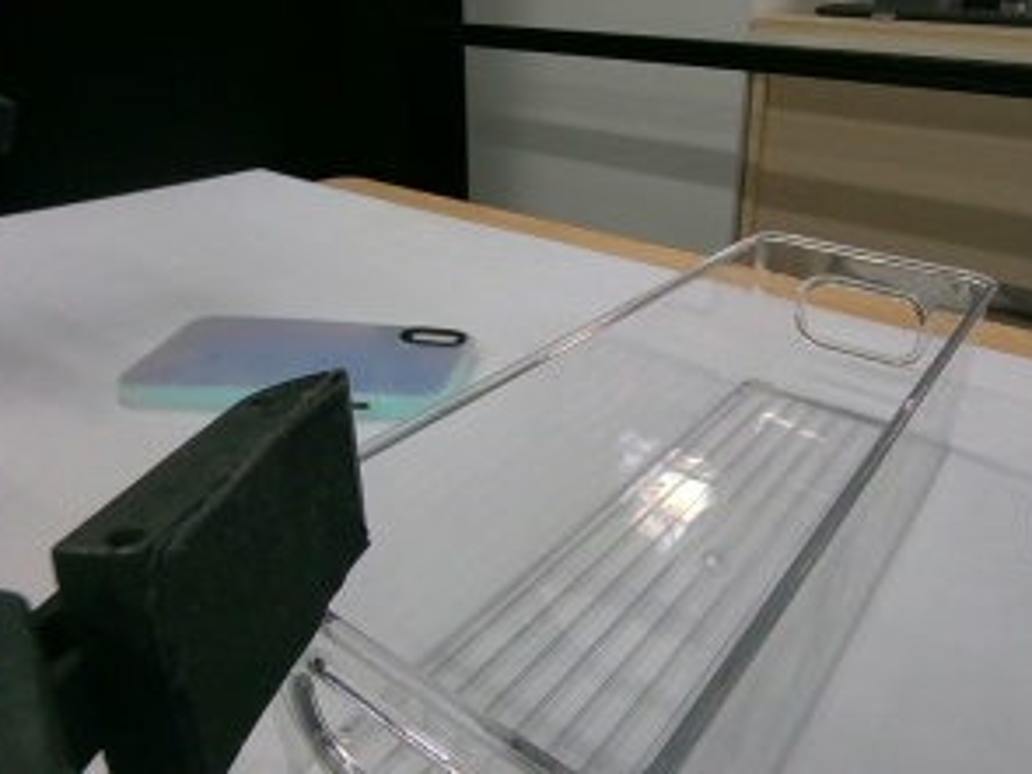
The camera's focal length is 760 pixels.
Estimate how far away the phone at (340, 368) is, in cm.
35.3
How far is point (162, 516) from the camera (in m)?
0.061
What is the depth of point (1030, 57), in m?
1.206
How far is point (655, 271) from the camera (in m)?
0.497
